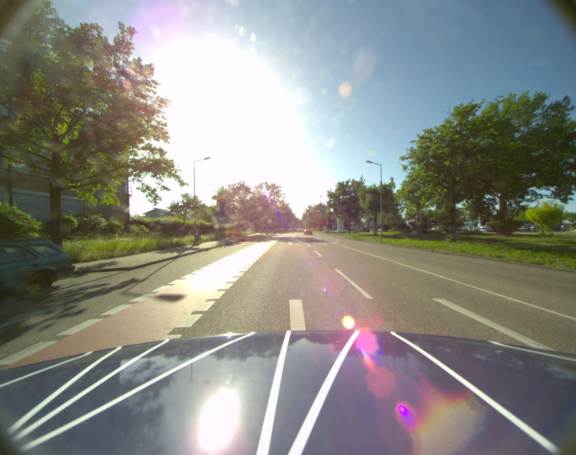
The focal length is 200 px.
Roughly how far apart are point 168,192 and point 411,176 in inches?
759

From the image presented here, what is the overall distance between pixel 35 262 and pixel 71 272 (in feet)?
3.04

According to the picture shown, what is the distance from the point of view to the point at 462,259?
11094mm

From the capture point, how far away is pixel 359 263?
9299mm

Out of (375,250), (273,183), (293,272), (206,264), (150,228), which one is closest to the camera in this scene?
(293,272)

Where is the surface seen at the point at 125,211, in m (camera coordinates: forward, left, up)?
(24.79, 20.08, 2.23)

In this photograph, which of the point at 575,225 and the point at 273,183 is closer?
the point at 575,225

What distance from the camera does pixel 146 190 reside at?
49.1 ft

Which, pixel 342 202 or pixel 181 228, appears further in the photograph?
pixel 342 202

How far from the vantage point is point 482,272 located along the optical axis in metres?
7.61

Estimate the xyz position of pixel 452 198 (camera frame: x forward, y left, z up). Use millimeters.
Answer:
(15238, -12276, 2311)

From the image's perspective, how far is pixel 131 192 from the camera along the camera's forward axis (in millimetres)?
26356

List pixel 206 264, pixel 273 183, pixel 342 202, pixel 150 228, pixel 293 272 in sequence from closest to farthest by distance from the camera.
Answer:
1. pixel 293 272
2. pixel 206 264
3. pixel 150 228
4. pixel 342 202
5. pixel 273 183

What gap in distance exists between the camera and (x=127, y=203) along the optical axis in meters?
25.1

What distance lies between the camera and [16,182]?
14931 millimetres

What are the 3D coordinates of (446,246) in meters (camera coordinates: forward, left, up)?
(14.03, -10.90, -1.19)

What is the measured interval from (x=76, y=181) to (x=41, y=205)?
989 cm

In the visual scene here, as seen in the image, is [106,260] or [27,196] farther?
[27,196]

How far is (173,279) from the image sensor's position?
7168mm

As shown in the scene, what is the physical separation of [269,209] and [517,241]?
3089cm

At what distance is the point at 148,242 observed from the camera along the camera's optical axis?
14340 millimetres

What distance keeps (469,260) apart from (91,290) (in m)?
16.2

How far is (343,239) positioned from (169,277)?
23.3 meters
